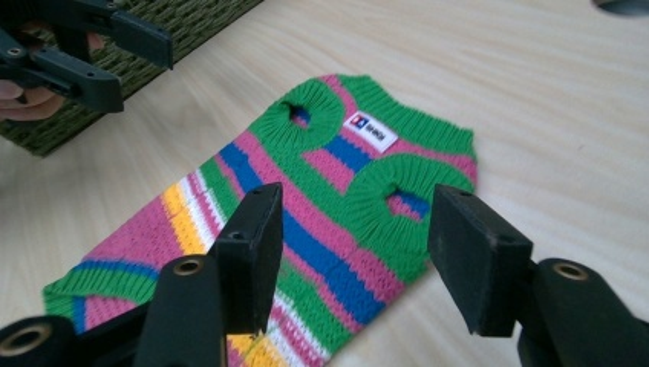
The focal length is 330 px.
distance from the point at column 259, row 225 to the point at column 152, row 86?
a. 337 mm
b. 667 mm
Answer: a
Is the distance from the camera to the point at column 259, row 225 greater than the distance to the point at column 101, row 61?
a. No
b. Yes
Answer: a
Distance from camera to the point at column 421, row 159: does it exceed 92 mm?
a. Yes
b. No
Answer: a
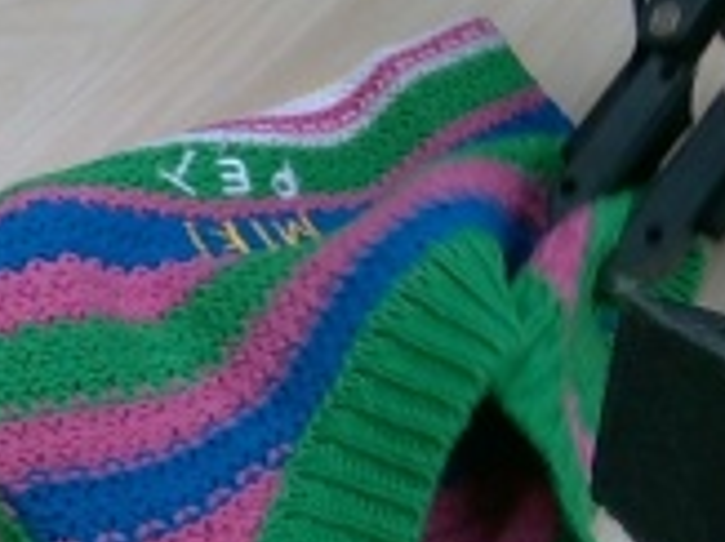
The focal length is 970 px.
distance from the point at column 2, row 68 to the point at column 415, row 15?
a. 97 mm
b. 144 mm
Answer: b
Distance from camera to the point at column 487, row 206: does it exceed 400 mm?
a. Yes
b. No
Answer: b
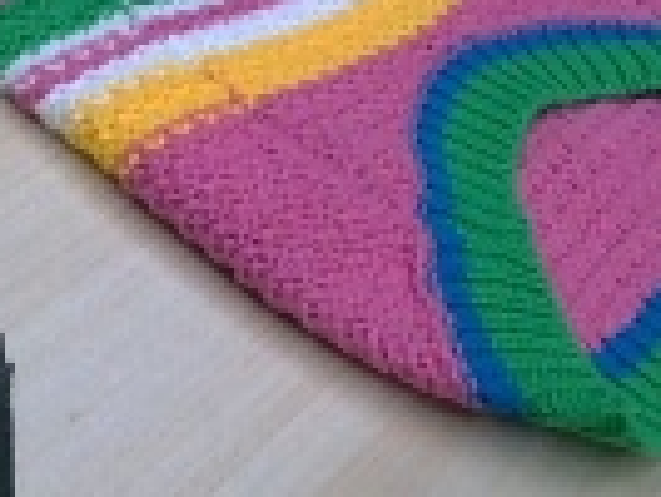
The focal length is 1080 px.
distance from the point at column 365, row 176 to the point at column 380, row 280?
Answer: 24 mm
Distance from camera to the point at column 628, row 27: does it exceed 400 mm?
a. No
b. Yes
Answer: a
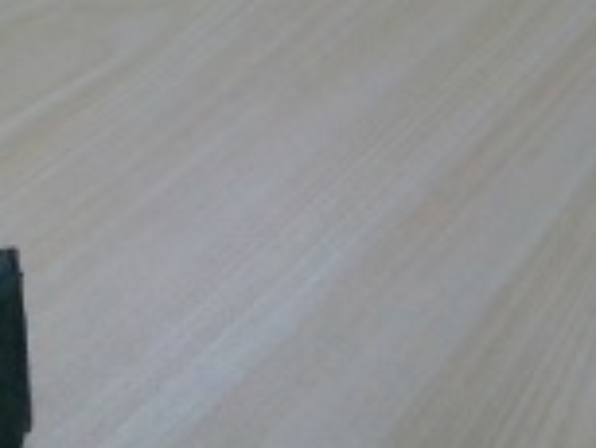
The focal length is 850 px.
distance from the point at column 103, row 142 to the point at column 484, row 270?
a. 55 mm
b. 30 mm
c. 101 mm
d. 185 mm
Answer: c
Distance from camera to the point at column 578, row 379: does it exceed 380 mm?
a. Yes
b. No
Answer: b
